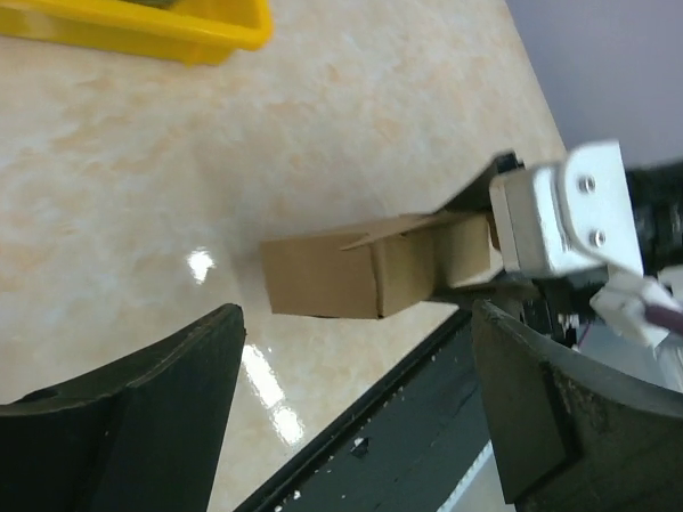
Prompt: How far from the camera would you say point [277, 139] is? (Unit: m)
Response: 0.387 m

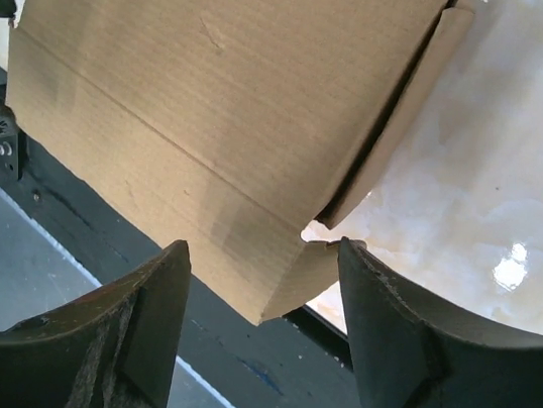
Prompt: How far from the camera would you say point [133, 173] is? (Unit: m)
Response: 0.173 m

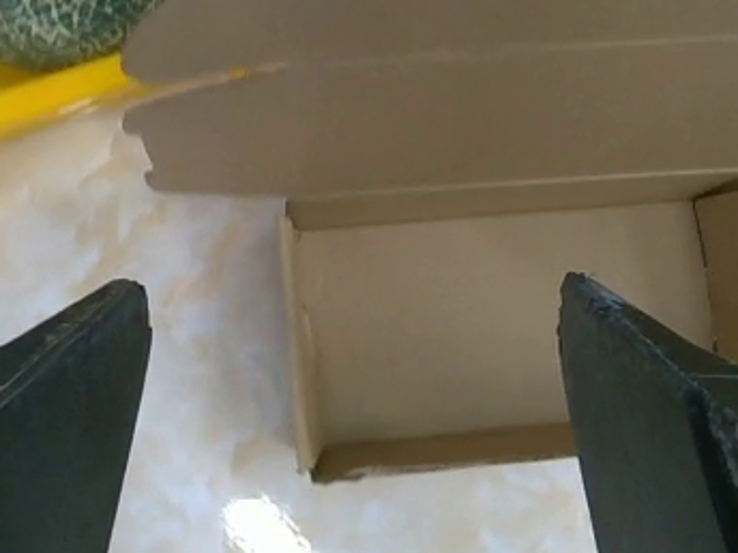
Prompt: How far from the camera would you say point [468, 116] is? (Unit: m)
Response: 0.242 m

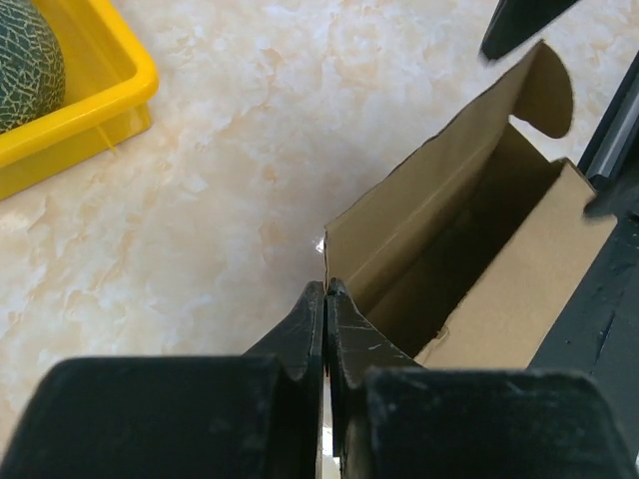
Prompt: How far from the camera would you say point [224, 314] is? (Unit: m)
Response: 0.268 m

